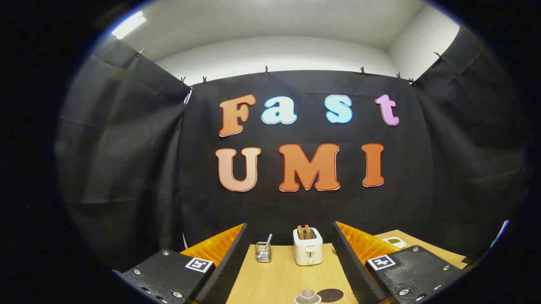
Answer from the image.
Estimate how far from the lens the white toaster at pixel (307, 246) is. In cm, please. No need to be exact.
53 cm.
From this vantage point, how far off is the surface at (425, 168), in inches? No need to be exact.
31 in.
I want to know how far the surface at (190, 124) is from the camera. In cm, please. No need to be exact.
110 cm.
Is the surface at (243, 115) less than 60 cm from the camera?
No.
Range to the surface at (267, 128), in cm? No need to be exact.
102 cm.
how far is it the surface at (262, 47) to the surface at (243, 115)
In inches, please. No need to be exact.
47 in.
